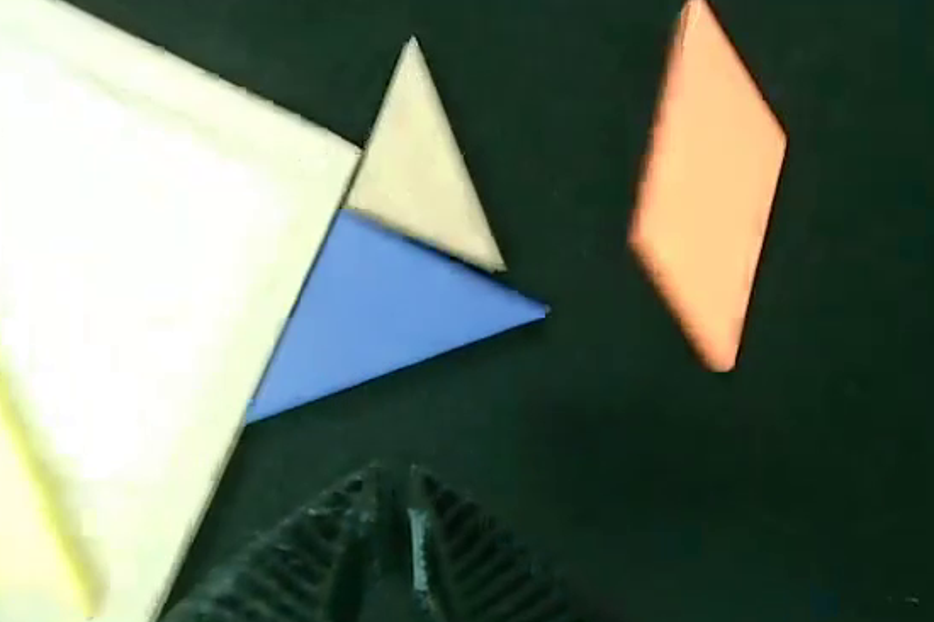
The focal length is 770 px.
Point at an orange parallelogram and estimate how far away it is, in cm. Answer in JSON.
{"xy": [708, 182], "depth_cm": 16.5}
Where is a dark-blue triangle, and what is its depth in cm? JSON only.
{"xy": [386, 315], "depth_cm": 16.1}
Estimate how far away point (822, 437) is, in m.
0.178
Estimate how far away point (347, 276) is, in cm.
15.9
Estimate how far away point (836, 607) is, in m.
0.185
